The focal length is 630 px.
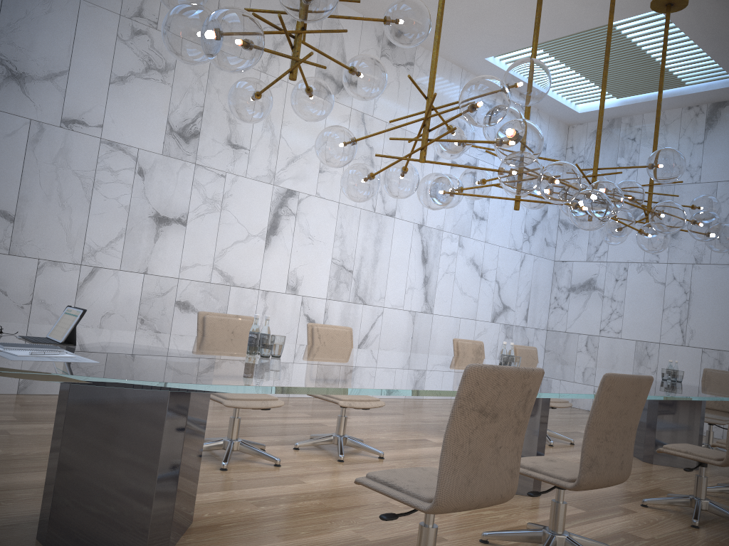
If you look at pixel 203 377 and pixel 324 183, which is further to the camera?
pixel 324 183

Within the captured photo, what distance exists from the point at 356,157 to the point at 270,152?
51.6 inches

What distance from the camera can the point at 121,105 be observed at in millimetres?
6274

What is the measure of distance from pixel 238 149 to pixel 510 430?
5425 mm

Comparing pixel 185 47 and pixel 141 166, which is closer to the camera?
pixel 185 47

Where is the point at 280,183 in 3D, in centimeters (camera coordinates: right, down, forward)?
(-100, -107, 751)

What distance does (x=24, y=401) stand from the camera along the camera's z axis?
18.0ft

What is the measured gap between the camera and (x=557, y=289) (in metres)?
11.2

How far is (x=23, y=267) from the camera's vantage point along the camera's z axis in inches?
226

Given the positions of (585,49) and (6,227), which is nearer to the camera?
(6,227)

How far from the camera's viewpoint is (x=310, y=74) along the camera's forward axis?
25.4 feet

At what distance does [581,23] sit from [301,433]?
5930 millimetres

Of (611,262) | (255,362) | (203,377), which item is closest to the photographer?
(203,377)

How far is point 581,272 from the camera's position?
10921 mm

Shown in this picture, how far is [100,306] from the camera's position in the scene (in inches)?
244

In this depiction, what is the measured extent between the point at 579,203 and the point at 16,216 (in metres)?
4.81

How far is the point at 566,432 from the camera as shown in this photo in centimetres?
770

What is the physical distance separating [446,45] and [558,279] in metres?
4.69

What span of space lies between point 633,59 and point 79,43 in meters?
7.08

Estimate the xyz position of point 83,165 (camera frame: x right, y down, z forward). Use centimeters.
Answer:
(-270, -103, 606)

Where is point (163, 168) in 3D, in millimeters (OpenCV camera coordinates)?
(-2094, -1093, 6572)

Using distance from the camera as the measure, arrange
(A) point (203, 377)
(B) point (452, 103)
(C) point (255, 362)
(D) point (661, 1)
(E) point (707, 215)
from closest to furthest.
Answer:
(A) point (203, 377) → (C) point (255, 362) → (B) point (452, 103) → (E) point (707, 215) → (D) point (661, 1)

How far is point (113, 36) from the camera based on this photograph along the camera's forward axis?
6201 mm
